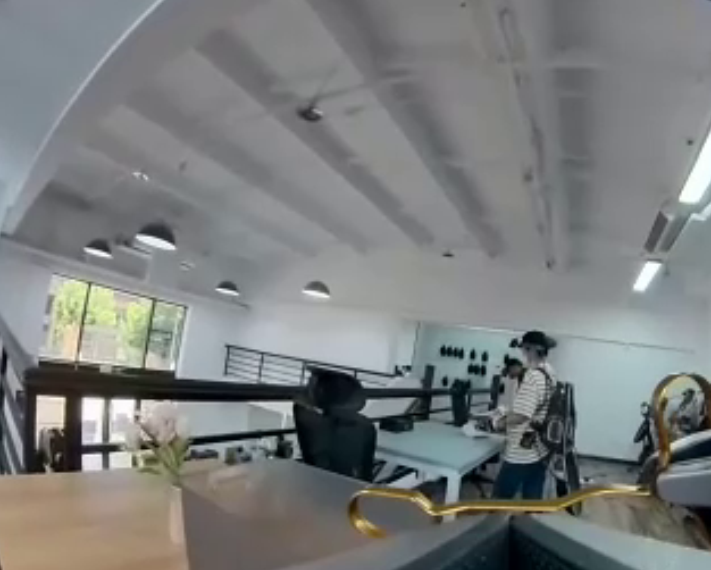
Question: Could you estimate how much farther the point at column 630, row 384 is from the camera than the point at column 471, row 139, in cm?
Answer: 59

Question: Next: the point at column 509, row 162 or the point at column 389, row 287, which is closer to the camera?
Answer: point at column 509, row 162

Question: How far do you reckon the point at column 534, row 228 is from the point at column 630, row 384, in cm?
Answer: 309

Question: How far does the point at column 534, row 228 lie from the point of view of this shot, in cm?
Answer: 482

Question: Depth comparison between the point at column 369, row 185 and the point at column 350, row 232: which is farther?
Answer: point at column 350, row 232

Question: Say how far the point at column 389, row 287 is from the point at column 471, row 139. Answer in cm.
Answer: 348

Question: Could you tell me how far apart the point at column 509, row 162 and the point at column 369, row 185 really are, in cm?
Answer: 215

